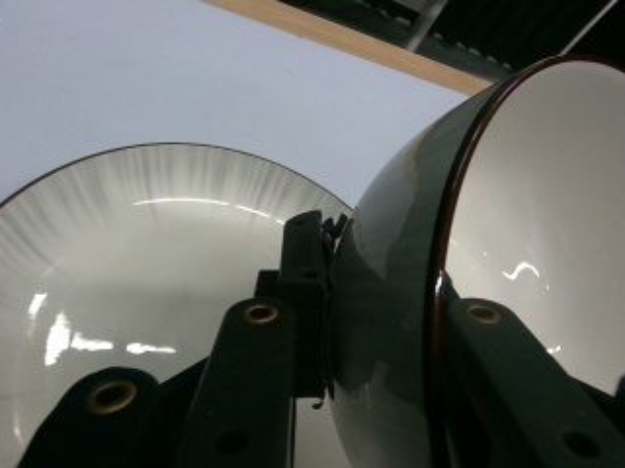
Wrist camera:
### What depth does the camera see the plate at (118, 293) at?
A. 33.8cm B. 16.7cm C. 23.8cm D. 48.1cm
B

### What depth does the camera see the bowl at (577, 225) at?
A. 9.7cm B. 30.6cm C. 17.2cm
C

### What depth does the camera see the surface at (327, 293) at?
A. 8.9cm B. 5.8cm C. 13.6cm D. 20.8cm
A

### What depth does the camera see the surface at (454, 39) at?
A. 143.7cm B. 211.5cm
B

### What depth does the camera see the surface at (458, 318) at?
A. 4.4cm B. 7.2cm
B

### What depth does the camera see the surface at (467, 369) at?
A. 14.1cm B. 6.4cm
B

